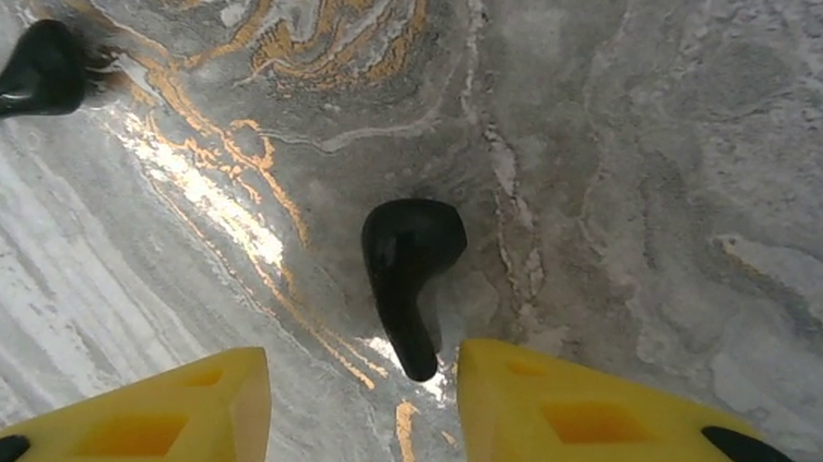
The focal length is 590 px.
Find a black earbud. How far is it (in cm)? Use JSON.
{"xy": [407, 260], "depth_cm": 9.0}
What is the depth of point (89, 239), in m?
0.115
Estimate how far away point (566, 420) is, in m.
0.071
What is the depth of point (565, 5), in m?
0.087
